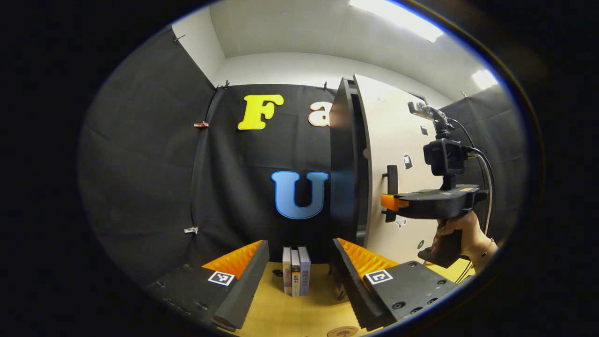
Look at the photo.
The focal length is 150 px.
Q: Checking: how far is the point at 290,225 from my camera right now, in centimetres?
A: ~78.3 cm
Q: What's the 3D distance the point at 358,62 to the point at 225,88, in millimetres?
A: ~1370 mm
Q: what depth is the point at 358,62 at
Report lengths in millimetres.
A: ~1117 mm
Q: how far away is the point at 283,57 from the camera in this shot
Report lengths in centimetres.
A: ~105.9 cm
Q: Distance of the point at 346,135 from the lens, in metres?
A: ~0.443 m
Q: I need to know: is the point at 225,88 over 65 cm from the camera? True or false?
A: true
